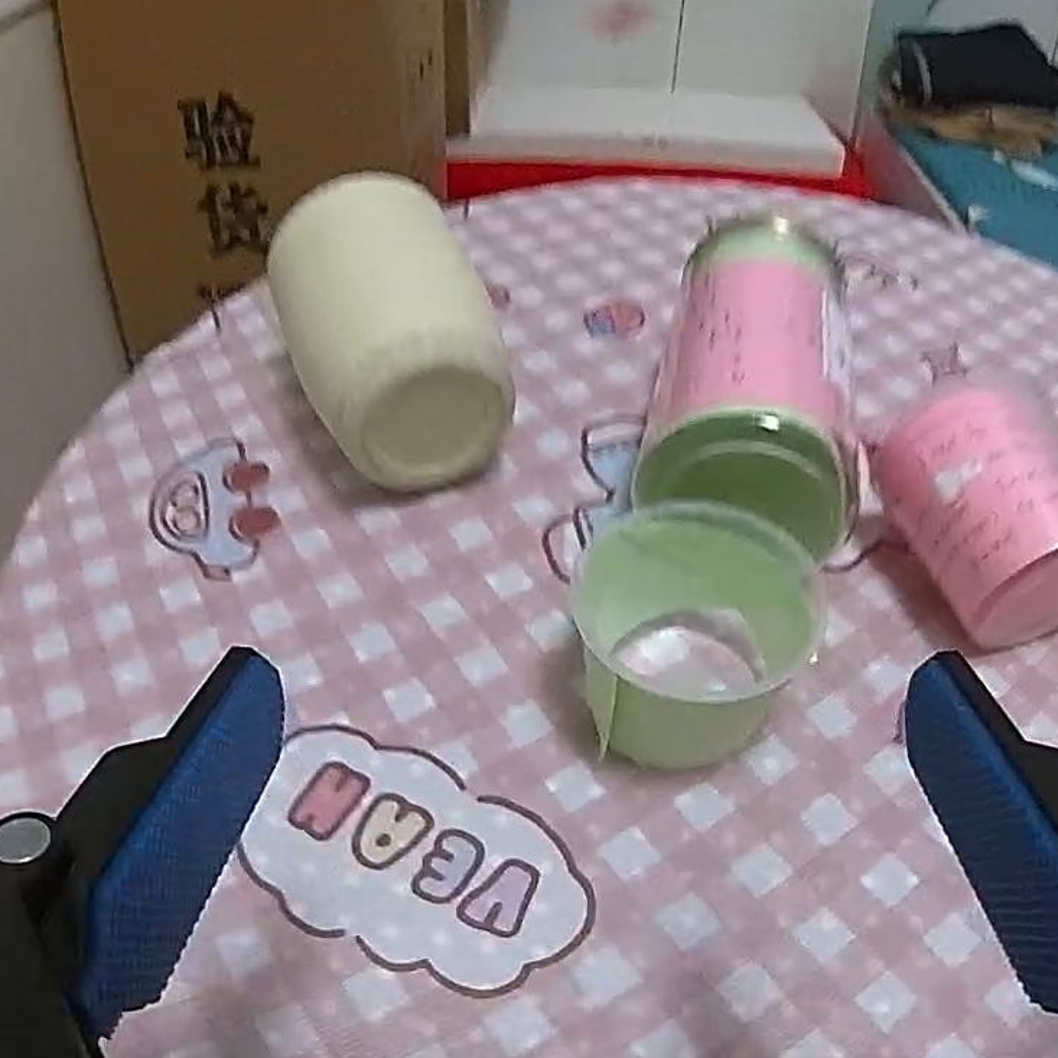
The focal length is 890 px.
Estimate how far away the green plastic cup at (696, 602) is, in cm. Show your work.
Actual size ≈ 7.0 cm
Endpoints: (681, 503), (720, 760)
Apparent size = √((720 - 681)² + (760 - 503)²) = 260 px
Depth = focal length · actual size / apparent size = 890 · 7.0 / 260 = 24.0 cm
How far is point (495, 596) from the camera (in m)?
0.273
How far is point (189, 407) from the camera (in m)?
0.338
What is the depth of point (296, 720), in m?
0.231
